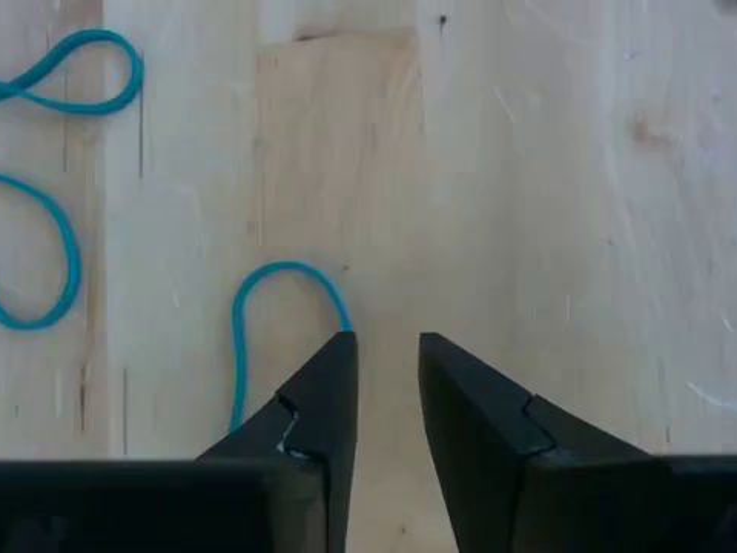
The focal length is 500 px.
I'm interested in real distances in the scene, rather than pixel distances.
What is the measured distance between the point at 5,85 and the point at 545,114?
152 mm

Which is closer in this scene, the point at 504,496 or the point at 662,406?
the point at 504,496

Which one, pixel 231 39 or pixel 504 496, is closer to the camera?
pixel 504 496

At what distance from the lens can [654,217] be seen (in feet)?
0.406

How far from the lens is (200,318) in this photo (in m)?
0.132

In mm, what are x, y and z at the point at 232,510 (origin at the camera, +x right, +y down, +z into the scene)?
(-10, 17, 36)

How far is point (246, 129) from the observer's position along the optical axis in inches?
5.30

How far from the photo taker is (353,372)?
0.089 m

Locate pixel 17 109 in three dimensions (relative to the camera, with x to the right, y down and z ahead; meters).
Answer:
(-0.102, -0.049, 0.141)

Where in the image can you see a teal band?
[264, 332]

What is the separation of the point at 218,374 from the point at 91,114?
0.270ft

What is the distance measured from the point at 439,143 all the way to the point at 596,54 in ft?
0.148

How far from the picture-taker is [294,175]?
0.133 metres

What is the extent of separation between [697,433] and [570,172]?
69 mm

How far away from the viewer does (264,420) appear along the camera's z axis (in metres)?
0.067

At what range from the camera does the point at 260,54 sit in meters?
0.136

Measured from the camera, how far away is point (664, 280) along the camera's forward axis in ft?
0.402
